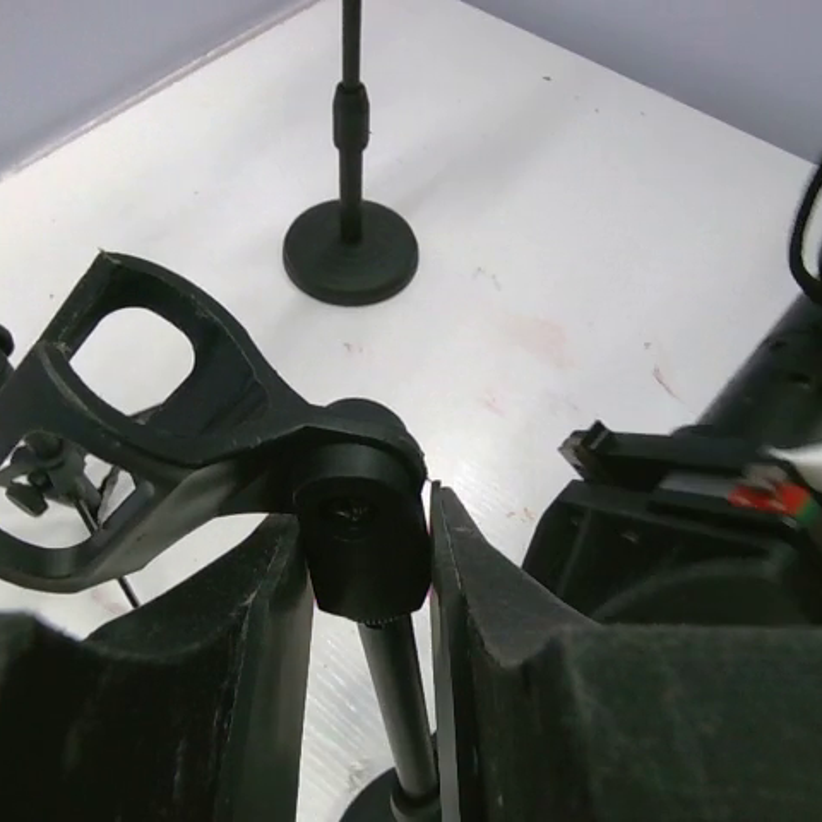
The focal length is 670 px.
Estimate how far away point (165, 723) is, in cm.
5.1
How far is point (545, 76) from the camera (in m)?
0.71
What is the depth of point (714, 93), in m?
0.71
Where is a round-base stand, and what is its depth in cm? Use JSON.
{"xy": [336, 273], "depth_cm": 52.5}
